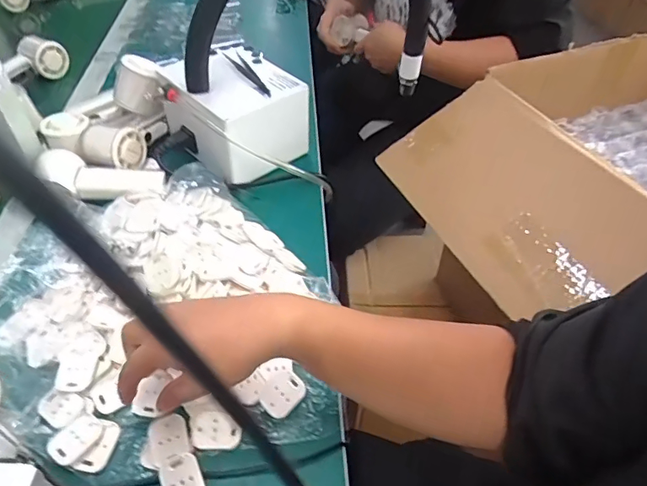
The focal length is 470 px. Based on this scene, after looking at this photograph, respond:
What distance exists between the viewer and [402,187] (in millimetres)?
565

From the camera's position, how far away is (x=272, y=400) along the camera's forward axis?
40.5 cm

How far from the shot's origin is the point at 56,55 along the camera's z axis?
760 mm

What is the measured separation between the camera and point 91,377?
41.4 cm

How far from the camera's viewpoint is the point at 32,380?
0.407 m

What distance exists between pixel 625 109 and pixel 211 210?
63.1 cm

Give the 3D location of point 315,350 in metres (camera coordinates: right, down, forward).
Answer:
(-0.006, 0.078, 0.342)

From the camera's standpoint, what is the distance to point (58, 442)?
375mm

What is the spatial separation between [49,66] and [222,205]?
1.460ft

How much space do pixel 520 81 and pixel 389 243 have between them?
1.316 feet

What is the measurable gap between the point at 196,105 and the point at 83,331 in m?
0.280

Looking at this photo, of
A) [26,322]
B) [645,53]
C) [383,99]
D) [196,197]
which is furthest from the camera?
[383,99]

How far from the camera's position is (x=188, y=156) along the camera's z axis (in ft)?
2.021

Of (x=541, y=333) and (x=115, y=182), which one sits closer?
(x=541, y=333)

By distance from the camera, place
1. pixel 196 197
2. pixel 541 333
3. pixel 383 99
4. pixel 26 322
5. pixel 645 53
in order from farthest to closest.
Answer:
pixel 383 99 > pixel 645 53 > pixel 196 197 > pixel 26 322 > pixel 541 333

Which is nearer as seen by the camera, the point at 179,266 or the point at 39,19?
the point at 179,266

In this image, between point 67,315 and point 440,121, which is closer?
point 67,315

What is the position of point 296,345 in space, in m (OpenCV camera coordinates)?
(-0.019, 0.074, 0.338)

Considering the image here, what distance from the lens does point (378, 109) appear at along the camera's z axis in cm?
93.3

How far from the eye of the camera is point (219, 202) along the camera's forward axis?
0.557 meters

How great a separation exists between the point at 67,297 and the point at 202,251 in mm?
140

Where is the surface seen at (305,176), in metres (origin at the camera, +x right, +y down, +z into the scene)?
(-0.022, -0.081, 0.579)

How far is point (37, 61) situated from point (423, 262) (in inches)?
29.46
